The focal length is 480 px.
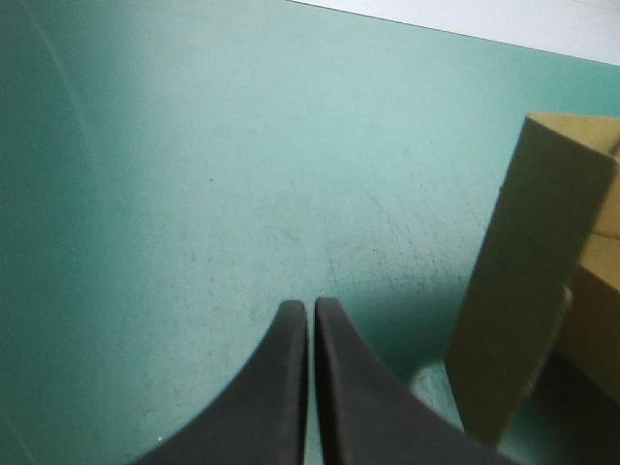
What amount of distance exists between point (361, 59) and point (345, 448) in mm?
489

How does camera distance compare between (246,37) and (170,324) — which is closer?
(170,324)

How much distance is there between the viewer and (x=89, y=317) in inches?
11.72

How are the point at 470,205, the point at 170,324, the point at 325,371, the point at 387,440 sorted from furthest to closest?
1. the point at 470,205
2. the point at 170,324
3. the point at 325,371
4. the point at 387,440

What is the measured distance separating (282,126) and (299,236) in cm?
11.0

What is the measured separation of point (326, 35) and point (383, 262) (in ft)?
0.85

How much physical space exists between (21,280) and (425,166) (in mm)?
346

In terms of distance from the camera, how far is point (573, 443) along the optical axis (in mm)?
362

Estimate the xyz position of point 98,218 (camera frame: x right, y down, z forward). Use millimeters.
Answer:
(-143, 7, 332)

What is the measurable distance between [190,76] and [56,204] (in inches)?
6.40

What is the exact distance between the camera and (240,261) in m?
0.35

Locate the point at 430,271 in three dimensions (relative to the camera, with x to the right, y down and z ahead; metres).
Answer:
(0.105, 0.053, 0.404)

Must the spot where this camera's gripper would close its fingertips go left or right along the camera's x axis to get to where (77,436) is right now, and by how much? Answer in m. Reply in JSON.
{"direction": "left", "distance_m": 0.126}

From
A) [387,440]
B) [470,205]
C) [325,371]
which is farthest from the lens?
[470,205]

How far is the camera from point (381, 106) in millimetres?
483

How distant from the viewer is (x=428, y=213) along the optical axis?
1.437 ft

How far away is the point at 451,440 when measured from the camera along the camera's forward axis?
0.06 meters

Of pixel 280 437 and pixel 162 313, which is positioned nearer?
pixel 280 437

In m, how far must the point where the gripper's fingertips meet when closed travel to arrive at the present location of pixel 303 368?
0.03

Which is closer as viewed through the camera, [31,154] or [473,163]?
[31,154]

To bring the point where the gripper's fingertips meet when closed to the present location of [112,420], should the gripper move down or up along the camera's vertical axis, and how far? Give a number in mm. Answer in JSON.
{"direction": "down", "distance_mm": 89}

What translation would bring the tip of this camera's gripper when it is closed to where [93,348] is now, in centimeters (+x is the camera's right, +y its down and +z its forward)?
(-12.9, 5.2, 17.0)

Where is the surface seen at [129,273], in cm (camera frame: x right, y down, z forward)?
(-11.7, 4.3, 32.0)

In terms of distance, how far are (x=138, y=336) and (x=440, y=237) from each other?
0.26 meters

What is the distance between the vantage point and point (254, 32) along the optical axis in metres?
0.48

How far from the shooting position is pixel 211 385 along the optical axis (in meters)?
0.30

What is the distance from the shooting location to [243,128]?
0.41 metres
